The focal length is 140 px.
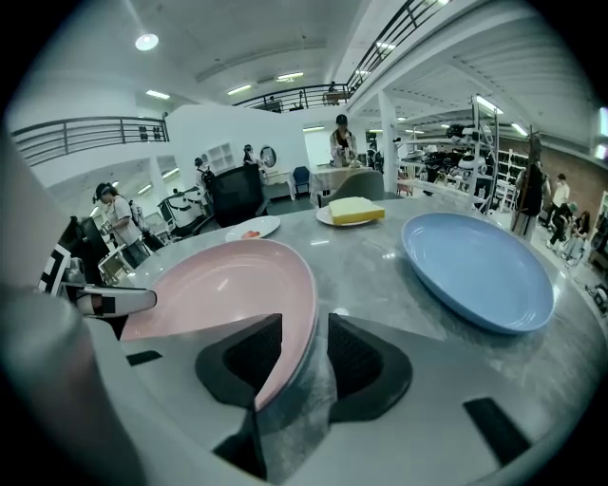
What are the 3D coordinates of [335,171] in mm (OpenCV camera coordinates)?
(338, -823, 1481)

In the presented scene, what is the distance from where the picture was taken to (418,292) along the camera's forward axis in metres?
0.13

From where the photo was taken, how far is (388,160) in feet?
8.62

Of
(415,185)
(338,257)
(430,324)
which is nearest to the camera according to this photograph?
(430,324)

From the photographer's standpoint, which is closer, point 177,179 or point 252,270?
point 252,270

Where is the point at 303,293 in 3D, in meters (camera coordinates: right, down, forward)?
(-0.002, 0.045, 0.128)

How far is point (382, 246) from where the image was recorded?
217 mm

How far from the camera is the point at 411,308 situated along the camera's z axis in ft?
0.39

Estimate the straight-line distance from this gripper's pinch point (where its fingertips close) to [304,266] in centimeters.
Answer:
4.5

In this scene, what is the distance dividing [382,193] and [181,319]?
1.08 meters

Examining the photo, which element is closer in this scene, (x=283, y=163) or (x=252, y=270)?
(x=252, y=270)

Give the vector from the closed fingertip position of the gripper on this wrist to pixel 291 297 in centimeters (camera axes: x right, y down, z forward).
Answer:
(-0.7, -0.2, 2.7)

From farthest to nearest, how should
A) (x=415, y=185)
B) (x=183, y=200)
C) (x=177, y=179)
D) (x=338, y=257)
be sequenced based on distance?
(x=177, y=179) → (x=183, y=200) → (x=415, y=185) → (x=338, y=257)

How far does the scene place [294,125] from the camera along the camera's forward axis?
3.06 meters

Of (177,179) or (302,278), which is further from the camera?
(177,179)

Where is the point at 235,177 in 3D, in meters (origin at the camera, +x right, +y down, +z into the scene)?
(-0.601, -0.576, 1.094)

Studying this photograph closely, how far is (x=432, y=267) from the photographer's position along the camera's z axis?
0.15 m

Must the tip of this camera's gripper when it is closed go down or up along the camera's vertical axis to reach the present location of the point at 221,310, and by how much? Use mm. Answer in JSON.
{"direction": "down", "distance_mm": 20}

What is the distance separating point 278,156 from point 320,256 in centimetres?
399.3

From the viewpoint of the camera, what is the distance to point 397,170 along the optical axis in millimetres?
2694

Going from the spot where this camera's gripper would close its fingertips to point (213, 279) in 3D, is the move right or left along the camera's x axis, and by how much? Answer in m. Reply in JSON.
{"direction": "left", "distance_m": 0.115}

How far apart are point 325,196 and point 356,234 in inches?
29.58

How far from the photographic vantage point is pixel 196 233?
0.89 metres

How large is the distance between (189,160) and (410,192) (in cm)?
595.6

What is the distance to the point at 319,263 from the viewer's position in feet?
0.69

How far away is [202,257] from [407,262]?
0.947ft

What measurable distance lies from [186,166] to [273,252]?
16.176 ft
